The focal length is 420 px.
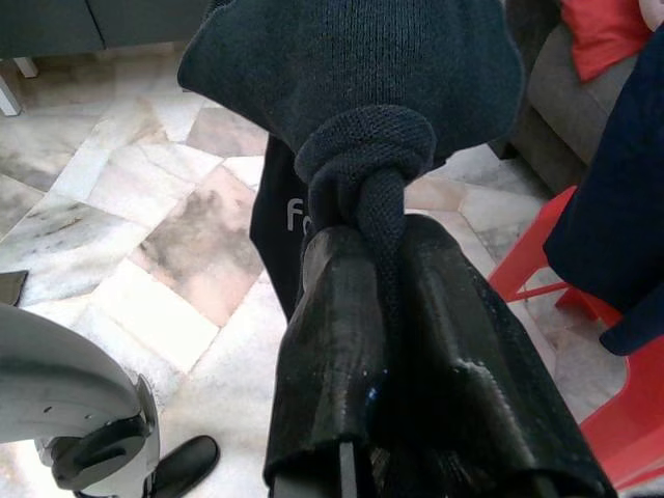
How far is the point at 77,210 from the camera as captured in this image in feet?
3.281

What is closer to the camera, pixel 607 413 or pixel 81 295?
pixel 607 413

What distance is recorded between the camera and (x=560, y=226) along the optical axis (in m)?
0.408

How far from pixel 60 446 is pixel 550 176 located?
94.3cm

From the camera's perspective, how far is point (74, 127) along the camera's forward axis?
47.21 inches

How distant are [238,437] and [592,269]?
57.5 cm

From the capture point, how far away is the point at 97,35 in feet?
3.505

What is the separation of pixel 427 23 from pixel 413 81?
0.015 m

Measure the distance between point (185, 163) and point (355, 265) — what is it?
3.698ft

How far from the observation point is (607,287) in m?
0.371

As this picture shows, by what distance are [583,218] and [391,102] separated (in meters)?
0.349

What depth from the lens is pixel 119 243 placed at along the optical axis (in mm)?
939

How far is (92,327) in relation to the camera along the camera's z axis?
814mm

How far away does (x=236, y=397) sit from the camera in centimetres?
72.7

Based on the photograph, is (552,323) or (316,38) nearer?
(316,38)

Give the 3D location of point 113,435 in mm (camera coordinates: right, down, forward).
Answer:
(-172, 149, 333)

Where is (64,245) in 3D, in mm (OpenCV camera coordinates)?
(-595, -3, 938)

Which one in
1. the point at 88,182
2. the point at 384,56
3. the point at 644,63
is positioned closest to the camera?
the point at 384,56

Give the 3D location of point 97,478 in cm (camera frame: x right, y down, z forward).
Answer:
(-19.7, 19.5, 35.5)

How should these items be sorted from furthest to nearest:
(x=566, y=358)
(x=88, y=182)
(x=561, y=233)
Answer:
(x=88, y=182)
(x=566, y=358)
(x=561, y=233)

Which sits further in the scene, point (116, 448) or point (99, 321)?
point (99, 321)

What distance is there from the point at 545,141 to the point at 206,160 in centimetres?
81.3

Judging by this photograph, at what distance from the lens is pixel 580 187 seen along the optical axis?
372mm
